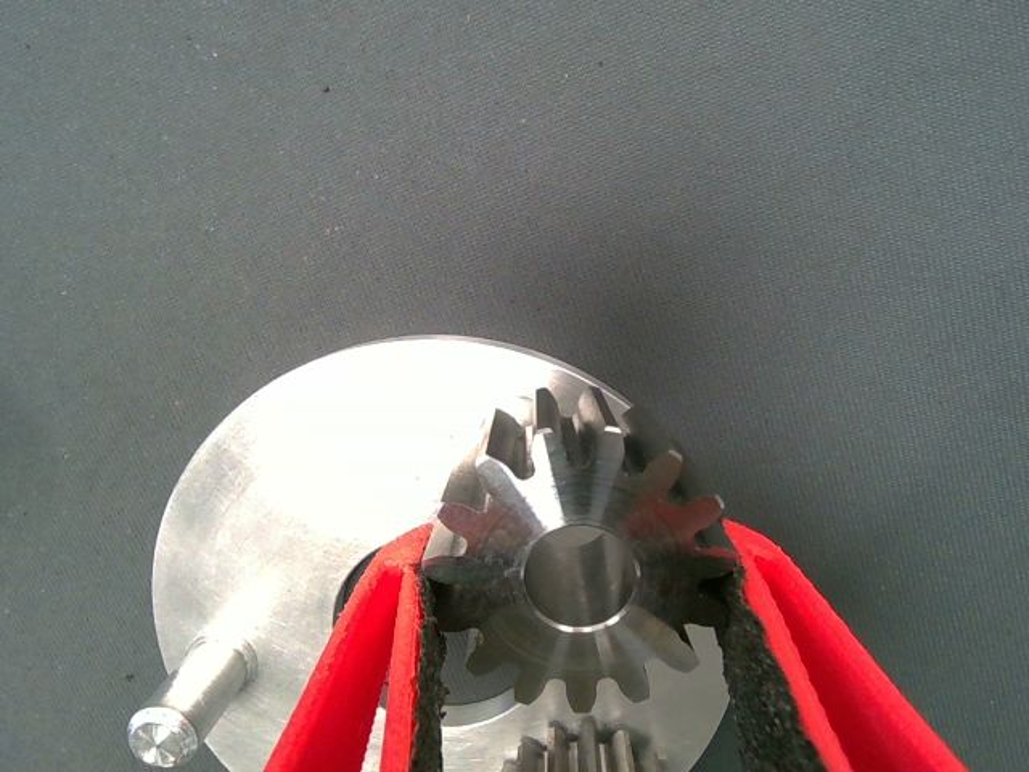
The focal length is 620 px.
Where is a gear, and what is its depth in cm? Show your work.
Pixel: (613, 523)
Opposite edges: (454, 477), (686, 624)
Apparent span = sqrt((686 - 454)**2 + (624 - 477)**2) = 275 px
True span ~ 3.7 cm
Depth = focal length * true span / apparent span = 620 * 3.7 / 275 = 8.3 cm
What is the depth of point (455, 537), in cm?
8.2
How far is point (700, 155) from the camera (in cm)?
12.1
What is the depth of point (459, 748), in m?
0.149
